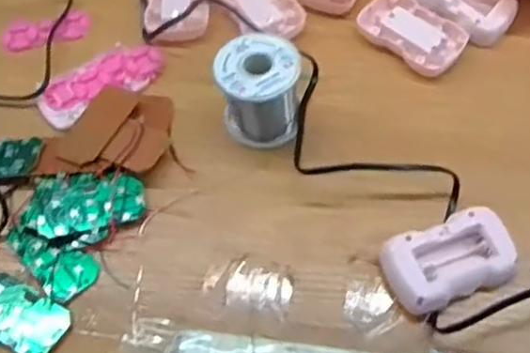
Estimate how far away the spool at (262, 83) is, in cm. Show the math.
Opposite edges: (256, 32), (257, 148)
True span ≈ 8.8 cm
Span in the image = √((257 - 256)² + (148 - 32)²) = 116 px
Focal length ≈ 680 px
Depth = focal length · true span / span in the image = 680 · 8.8 / 116 = 51.6 cm
